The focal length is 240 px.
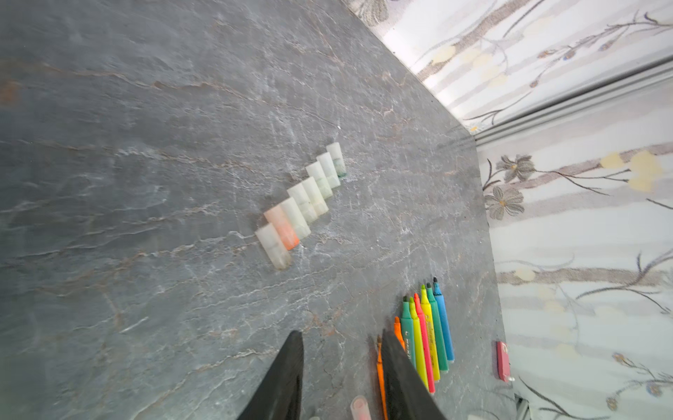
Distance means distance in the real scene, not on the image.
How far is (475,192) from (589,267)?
0.319 meters

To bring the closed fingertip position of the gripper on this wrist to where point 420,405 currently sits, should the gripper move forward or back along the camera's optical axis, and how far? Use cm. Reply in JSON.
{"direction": "back", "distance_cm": 3.4}

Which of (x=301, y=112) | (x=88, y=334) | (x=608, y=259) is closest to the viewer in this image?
(x=88, y=334)

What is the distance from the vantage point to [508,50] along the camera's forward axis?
1.642ft

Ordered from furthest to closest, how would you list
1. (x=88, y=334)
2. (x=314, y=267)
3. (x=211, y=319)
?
(x=314, y=267)
(x=211, y=319)
(x=88, y=334)

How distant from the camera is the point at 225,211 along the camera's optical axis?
0.593 feet

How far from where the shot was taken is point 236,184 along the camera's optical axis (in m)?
0.190

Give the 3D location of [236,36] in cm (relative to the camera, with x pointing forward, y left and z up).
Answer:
(21.2, 9.7, 14.5)

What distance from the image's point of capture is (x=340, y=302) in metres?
0.245

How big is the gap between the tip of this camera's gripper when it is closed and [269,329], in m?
0.119

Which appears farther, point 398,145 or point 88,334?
point 398,145

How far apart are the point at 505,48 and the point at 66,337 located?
714 mm

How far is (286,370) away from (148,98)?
18.4 centimetres

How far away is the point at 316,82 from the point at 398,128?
0.562ft

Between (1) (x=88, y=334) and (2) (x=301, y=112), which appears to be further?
(2) (x=301, y=112)

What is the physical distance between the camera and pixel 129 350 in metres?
0.132

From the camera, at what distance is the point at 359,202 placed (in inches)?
11.55

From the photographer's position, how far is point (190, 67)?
7.08 inches

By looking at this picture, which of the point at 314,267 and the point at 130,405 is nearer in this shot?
the point at 130,405

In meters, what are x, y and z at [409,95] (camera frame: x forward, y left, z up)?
(0.450, -0.126, 0.201)

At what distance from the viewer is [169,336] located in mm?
145

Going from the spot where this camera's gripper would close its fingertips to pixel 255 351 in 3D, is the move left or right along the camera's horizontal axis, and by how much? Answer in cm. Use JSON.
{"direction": "left", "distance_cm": 6.7}

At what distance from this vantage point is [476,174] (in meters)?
0.672

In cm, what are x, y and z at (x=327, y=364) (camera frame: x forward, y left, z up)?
(22.1, 1.5, -13.8)

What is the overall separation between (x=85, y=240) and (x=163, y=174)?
52mm

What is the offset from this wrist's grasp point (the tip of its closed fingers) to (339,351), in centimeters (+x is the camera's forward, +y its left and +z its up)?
(13.9, 0.4, -8.3)

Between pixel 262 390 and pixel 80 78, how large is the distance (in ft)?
0.623
